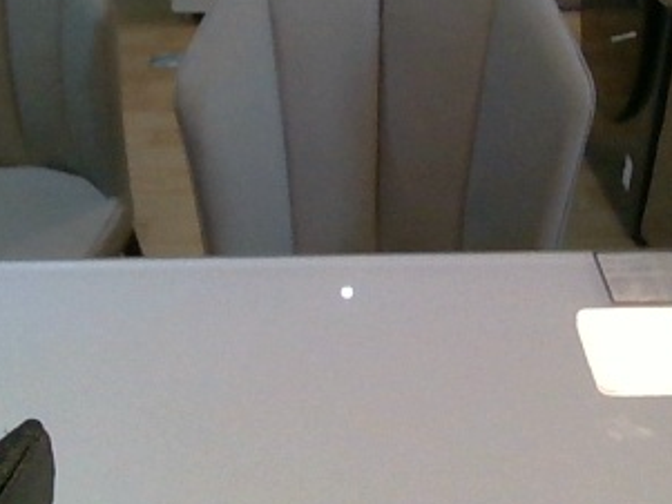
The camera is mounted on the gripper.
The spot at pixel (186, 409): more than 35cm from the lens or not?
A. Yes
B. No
A. Yes
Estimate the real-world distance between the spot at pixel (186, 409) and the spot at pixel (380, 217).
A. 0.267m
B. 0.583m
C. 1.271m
B. 0.583m
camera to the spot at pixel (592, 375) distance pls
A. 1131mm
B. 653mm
B. 653mm
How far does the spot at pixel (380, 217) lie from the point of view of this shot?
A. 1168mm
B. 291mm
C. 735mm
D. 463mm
A. 1168mm
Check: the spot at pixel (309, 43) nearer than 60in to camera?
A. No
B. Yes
B. Yes
